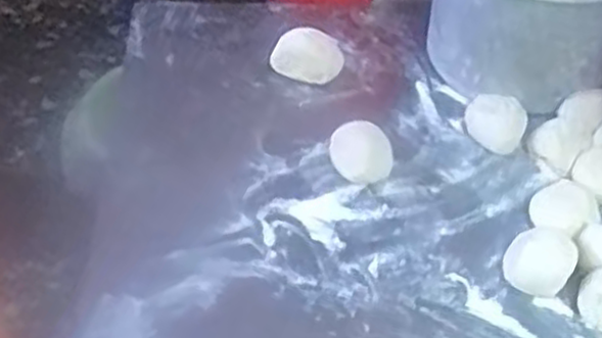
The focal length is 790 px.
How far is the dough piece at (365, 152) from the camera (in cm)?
71.9
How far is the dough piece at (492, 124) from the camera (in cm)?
76.8
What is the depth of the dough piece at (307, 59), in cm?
81.4
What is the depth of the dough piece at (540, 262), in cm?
65.9
